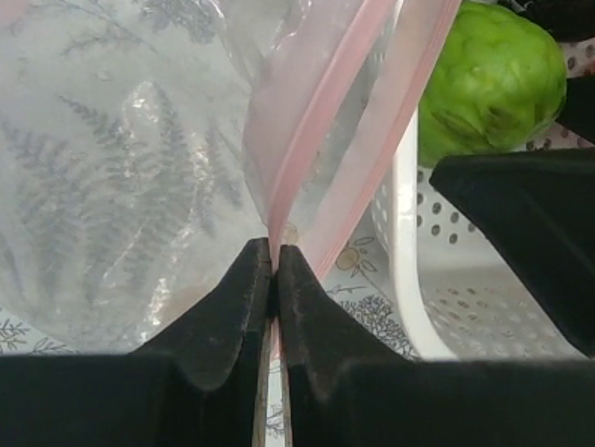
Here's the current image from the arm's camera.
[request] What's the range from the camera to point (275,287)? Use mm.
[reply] 116mm.
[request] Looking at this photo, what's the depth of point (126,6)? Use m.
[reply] 0.245m.
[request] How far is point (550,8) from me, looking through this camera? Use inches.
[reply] 10.0in.
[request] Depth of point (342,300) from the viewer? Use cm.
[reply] 31.6cm.
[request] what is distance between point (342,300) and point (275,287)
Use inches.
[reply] 8.0in.
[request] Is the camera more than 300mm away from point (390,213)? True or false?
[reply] False.
